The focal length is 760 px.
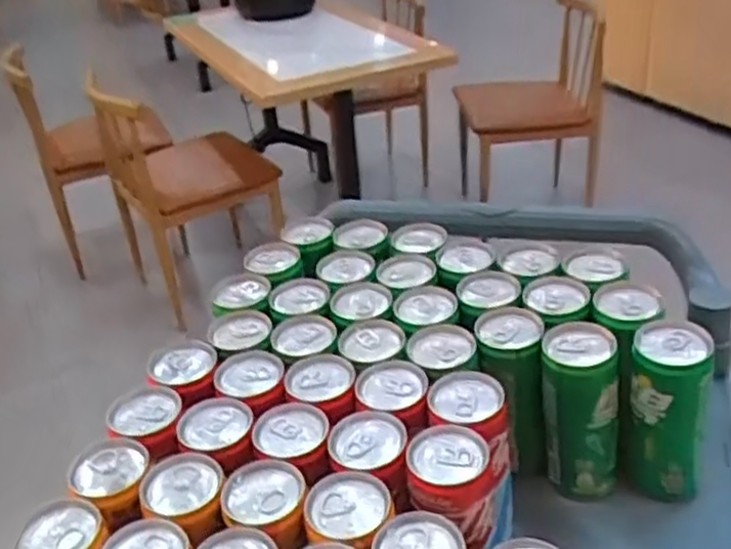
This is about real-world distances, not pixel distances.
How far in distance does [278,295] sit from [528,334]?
8.67 inches

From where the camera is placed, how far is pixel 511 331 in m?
0.606

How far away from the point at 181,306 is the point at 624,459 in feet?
7.998

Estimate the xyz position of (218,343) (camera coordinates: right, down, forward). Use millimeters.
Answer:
(-123, 58, 640)

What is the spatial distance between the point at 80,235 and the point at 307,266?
2.273 metres

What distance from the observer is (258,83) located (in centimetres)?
263.9

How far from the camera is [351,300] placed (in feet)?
2.176

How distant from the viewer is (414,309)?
64.3 centimetres

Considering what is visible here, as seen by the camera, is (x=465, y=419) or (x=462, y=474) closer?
(x=462, y=474)

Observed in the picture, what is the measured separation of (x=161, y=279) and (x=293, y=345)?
2300 mm

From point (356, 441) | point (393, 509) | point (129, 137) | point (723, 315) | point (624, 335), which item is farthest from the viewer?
point (129, 137)

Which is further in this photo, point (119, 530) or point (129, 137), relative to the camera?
point (129, 137)

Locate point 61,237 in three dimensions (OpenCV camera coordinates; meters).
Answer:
(-1.095, -0.135, 2.759)

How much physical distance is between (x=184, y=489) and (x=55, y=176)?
2385 millimetres

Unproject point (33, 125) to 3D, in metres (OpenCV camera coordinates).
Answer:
(-1.156, -0.518, 2.662)

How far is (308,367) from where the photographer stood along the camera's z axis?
59.1cm

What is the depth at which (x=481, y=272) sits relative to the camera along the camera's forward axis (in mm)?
677

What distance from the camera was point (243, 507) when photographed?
0.483 meters

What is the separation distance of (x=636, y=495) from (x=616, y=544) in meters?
0.063

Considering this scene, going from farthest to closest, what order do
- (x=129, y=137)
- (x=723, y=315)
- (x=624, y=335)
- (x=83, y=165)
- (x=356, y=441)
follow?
(x=83, y=165)
(x=129, y=137)
(x=723, y=315)
(x=624, y=335)
(x=356, y=441)

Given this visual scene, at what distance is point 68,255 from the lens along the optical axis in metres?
2.782

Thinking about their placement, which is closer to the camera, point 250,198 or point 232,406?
point 232,406

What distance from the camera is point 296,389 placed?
57.3 centimetres
